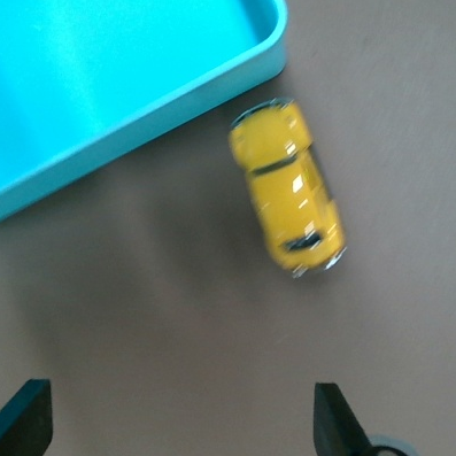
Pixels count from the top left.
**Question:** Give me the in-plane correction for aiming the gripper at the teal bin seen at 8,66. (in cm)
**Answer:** left 14.0cm; up 16.3cm

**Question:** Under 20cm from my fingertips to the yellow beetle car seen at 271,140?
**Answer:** yes

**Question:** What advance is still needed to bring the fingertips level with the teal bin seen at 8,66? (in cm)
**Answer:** 17.5cm

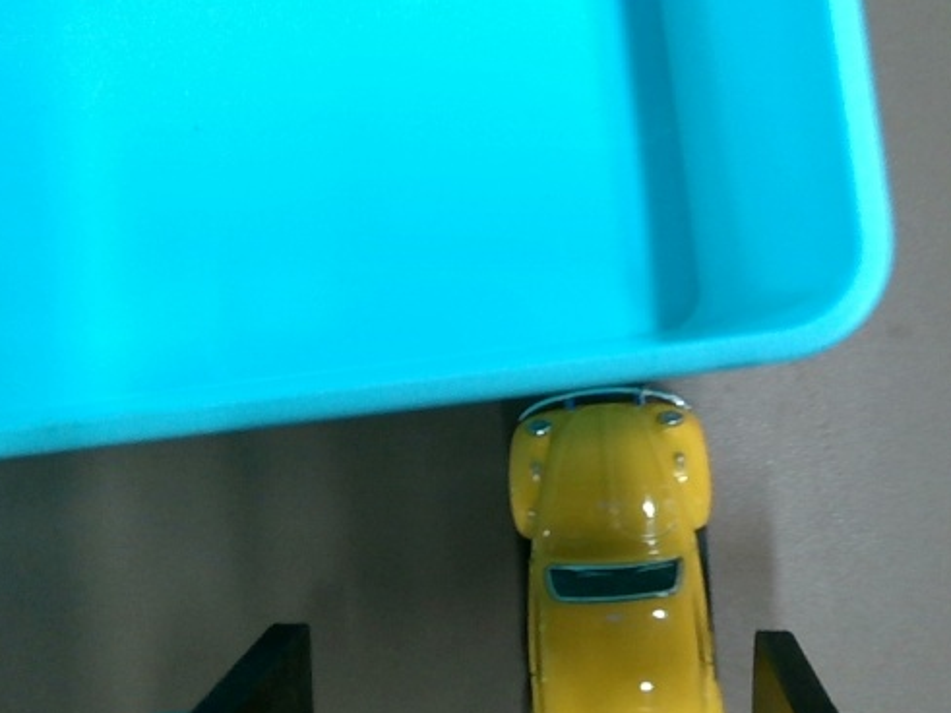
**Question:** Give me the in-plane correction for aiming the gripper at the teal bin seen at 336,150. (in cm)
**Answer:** left 5.1cm; up 11.2cm

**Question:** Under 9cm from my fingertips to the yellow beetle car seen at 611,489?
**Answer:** yes

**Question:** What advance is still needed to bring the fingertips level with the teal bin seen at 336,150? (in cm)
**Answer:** 3.1cm

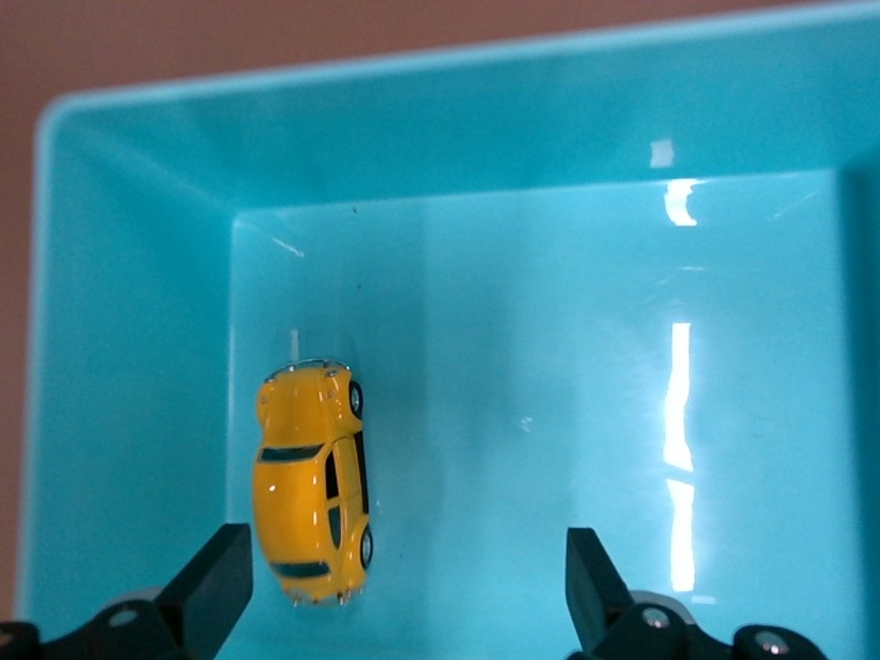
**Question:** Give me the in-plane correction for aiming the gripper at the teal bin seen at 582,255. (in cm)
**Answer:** right 7.2cm; up 9.2cm

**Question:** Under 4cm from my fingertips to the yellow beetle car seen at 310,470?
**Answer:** no

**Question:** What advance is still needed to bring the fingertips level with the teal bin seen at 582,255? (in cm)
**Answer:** 8.2cm

